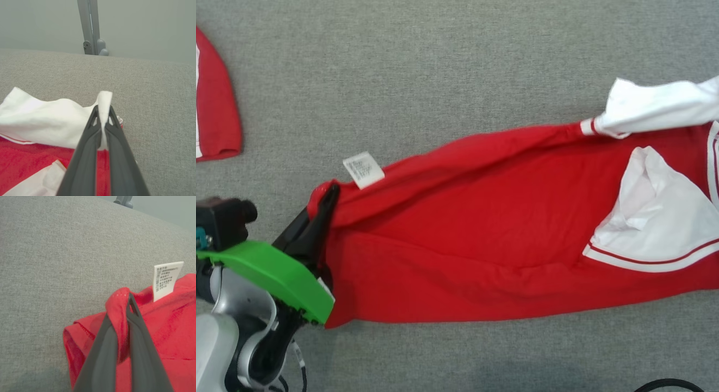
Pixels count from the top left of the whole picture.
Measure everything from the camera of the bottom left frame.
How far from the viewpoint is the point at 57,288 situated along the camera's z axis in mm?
158

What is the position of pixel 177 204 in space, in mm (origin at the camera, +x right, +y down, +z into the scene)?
(380, -435, 569)

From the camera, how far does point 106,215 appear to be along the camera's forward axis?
252 millimetres

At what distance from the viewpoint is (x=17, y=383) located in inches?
4.69

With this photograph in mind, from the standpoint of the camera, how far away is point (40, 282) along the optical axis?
0.157 m

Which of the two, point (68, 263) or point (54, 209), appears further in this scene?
point (54, 209)

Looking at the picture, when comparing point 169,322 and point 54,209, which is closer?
point 169,322

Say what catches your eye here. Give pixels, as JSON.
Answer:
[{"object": "red cloth", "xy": [119, 310]}]

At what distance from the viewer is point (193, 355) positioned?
168mm

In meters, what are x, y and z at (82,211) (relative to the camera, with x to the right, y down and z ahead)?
(-0.027, -0.147, 0.237)

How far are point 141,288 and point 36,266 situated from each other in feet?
0.448

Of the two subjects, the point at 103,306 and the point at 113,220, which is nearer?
the point at 103,306

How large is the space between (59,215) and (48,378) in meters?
0.216

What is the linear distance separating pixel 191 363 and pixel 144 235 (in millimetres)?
232

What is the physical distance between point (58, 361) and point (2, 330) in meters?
0.057

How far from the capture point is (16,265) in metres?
0.158

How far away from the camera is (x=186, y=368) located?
0.478 ft

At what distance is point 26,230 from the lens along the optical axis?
18.3 centimetres
